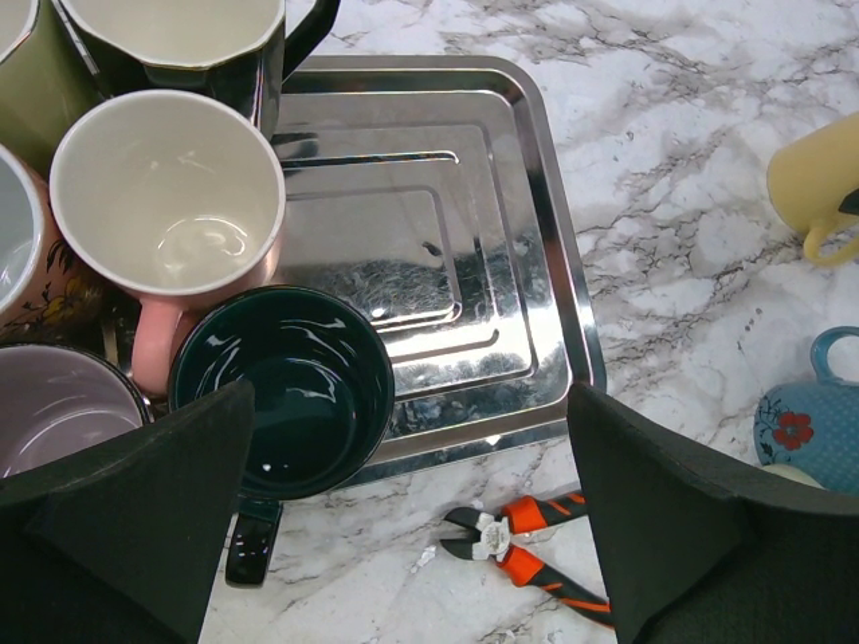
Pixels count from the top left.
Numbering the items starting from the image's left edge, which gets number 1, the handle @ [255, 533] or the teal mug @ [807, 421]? the handle
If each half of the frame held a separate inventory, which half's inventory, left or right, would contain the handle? left
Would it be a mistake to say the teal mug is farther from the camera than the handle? no
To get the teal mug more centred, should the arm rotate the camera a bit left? no
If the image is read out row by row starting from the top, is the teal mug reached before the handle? yes
